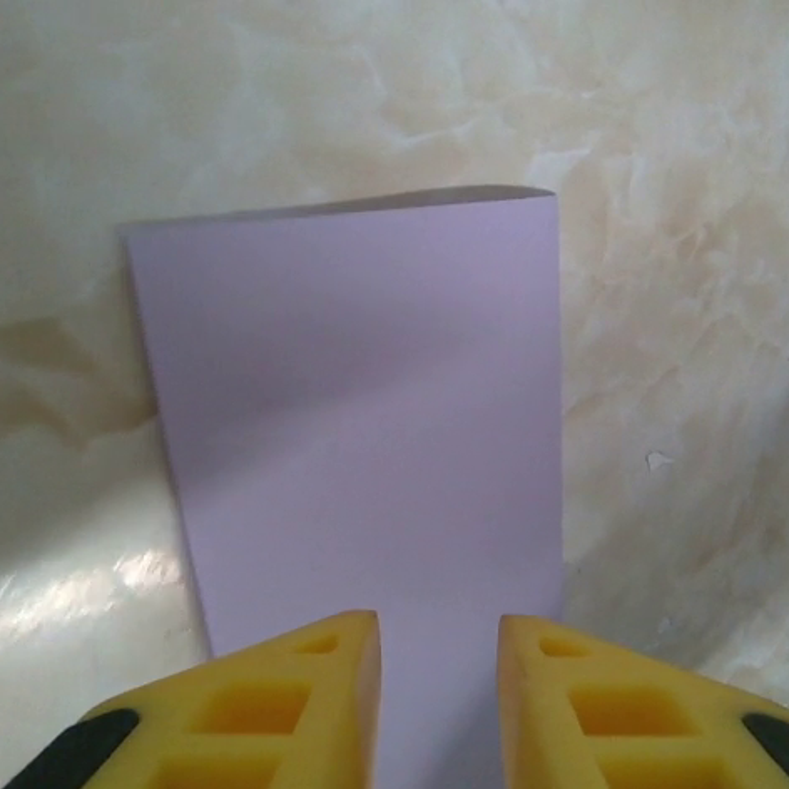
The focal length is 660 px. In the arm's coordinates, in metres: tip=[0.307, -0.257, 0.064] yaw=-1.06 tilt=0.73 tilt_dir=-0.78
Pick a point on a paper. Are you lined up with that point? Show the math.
Paper: at (356, 363)
Where the gripper would land if lowered vertically: (277, 529)
Offset right in the image: about 0.018 m
Offset up in the image: about 0.031 m
Image right, in the arm's axes = (cos(yaw), sin(yaw)) = (cos(-1.06), sin(-1.06)) = (0.489, -0.872)
Image up, in the arm's axes = (-sin(yaw), cos(yaw)) = (0.872, 0.489)
Move = offset right * image right + offset up * image up = 0.018 * (0.489, -0.872) + 0.031 * (0.872, 0.489) = (0.036, -0.001) m
New position = tip + move = (0.307, -0.257) + (0.036, -0.001) = (0.343, -0.258) m
Length of the move = sqrt(0.036^2 + (-0.001)^2) = 0.036 m
Lined up (within 0.02 m)? 0.036 >= 0.02, so no
